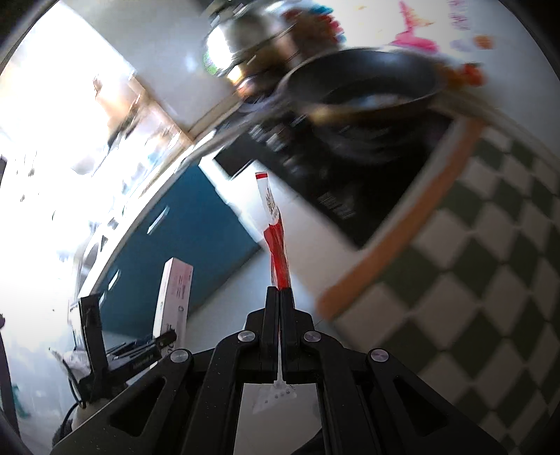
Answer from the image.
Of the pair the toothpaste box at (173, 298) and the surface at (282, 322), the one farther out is the toothpaste box at (173, 298).
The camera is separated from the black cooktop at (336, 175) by 0.365 metres.
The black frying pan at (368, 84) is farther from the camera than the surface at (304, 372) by 0.287 metres.
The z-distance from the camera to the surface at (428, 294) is 0.227 metres.
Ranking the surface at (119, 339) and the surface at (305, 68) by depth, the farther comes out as the surface at (119, 339).
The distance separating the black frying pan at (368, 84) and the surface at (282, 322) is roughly 0.489 metres.
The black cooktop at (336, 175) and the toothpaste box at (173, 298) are 0.355 metres apart.
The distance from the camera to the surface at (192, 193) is 0.804 metres.
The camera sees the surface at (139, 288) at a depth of 0.914 metres.
